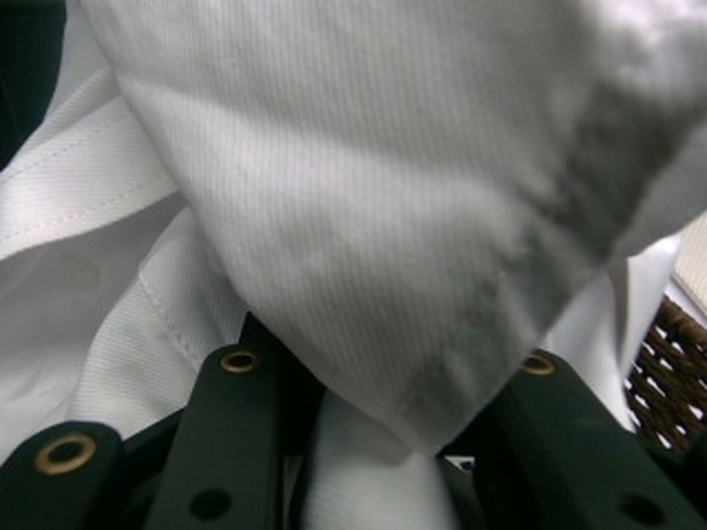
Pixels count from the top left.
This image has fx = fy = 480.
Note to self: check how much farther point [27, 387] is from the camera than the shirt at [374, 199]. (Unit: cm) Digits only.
6.2
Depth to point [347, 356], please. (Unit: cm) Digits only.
7.0
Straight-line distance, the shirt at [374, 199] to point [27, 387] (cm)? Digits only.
12.1
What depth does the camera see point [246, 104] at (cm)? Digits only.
7.0
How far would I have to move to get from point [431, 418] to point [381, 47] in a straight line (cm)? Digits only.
5.2
